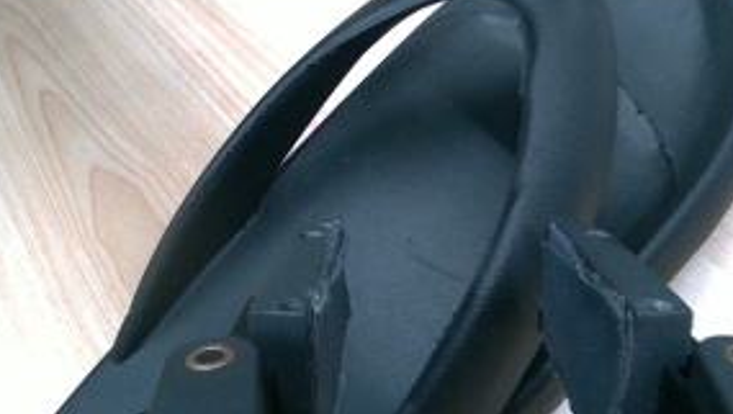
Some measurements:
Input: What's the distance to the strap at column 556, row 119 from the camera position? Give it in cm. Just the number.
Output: 10.9
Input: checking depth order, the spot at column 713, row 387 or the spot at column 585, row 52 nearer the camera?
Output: spot at column 713, row 387
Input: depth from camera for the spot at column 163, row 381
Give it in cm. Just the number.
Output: 6.5
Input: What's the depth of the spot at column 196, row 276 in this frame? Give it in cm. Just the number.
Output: 17.9
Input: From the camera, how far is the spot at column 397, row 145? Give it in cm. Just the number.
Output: 17.7
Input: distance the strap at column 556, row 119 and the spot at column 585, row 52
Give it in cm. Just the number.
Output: 2.4
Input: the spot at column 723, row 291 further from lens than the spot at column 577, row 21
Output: Yes
